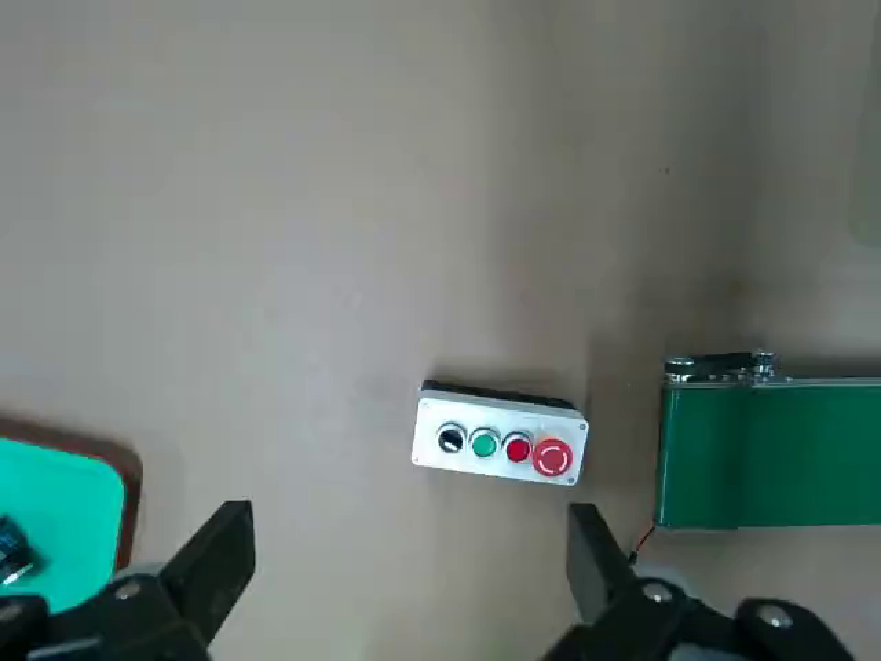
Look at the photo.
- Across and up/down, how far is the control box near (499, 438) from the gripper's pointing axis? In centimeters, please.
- 5.8 centimeters to the right; 9.5 centimeters down
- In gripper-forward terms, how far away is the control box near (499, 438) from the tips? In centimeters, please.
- 36.4 centimeters
